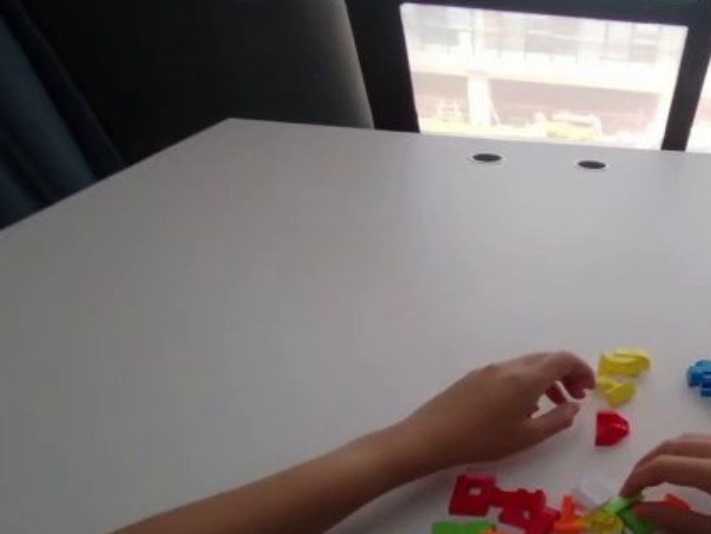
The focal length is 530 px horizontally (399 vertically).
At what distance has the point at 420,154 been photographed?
3.509 feet

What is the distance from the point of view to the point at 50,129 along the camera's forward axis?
188.6cm

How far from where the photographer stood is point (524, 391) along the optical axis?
33.6 cm

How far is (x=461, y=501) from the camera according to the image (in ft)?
1.118

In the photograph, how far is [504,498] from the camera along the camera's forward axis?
325 mm

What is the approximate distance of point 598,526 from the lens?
28.4 centimetres

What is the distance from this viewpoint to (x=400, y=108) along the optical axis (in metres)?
1.707

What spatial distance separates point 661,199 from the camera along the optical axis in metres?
0.800

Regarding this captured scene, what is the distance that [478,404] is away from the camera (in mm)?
329
